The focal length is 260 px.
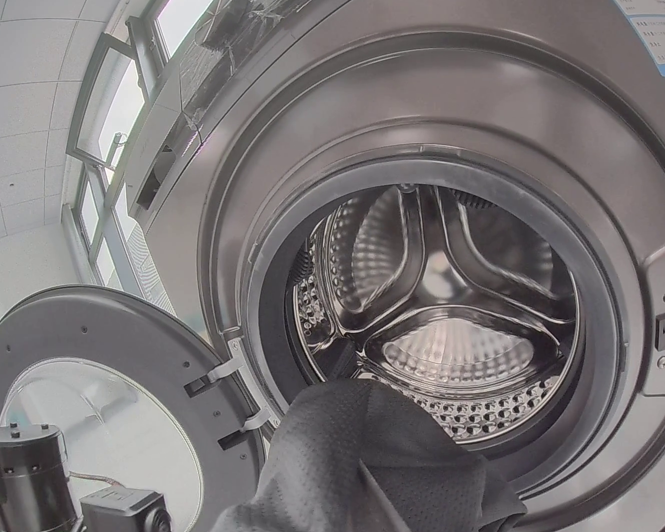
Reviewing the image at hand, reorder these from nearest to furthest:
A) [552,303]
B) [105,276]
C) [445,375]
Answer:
[552,303], [445,375], [105,276]

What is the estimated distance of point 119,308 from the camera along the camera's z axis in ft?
0.750

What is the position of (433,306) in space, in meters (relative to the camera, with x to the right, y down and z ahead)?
(0.179, 0.067, 0.441)

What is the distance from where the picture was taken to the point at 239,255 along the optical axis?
0.239 metres

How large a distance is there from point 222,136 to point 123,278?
2704 mm

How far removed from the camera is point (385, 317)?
1.658 ft

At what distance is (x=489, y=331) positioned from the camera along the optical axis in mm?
404

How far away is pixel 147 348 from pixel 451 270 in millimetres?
439

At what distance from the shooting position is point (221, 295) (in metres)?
0.273

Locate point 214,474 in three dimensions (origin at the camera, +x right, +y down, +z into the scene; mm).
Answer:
(-141, 244, 228)

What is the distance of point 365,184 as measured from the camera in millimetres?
160

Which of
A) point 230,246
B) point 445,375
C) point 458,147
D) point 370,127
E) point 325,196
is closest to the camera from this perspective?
point 458,147

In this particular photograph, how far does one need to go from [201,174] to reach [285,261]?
0.117 metres

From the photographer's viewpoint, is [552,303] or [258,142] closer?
[258,142]

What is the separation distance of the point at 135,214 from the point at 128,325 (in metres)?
0.177

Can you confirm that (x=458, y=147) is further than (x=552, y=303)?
No

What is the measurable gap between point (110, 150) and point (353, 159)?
264.3 cm

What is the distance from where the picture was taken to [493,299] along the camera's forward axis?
0.388 meters

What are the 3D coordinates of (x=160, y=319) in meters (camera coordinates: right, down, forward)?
(-0.192, 0.054, 0.251)

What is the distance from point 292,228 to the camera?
7.79 inches

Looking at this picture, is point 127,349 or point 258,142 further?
point 127,349

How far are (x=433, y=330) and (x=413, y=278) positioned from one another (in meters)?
0.108

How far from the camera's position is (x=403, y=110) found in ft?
0.468
